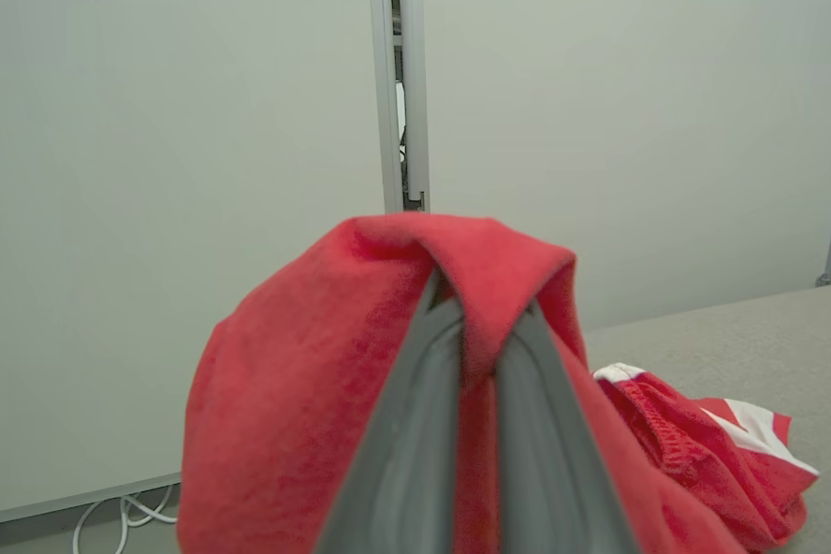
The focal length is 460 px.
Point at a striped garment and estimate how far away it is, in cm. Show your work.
Pixel: (710, 456)
Opposite edges: (650, 372), (805, 519)
Size in pixels = √((805 - 650)² + (519 - 372)²) = 214 px
Actual size ≈ 12.9 cm
Depth = focal length · actual size / size in pixels = 460 · 12.9 / 214 = 27.7 cm
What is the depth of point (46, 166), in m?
0.577
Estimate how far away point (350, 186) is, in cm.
72.5
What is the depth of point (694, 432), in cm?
28.0
